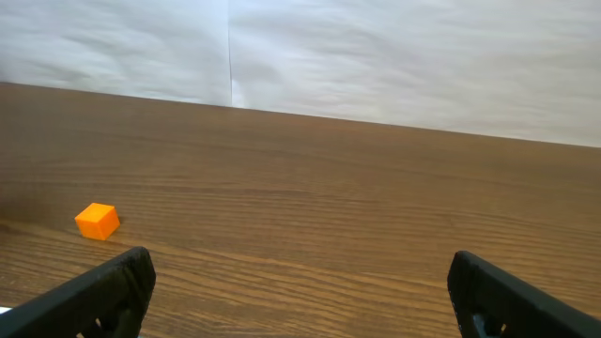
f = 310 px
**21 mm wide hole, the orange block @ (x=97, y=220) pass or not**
Nope.

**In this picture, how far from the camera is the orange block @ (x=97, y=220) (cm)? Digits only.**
30.9

